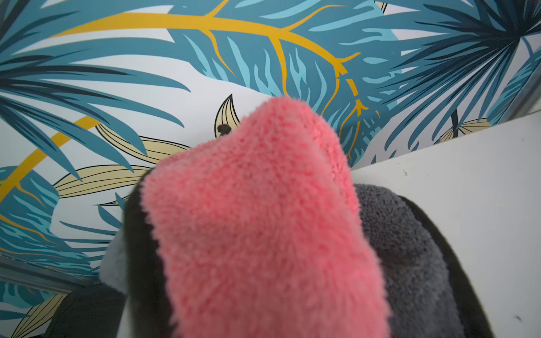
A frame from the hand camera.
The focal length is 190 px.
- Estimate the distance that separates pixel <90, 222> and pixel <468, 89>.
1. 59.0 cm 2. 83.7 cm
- 2
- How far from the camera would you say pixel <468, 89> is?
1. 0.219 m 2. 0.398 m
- 2
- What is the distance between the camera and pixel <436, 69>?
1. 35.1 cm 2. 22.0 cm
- 1
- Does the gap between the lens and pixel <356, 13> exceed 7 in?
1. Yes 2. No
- 1
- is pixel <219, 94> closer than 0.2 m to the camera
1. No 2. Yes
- 1
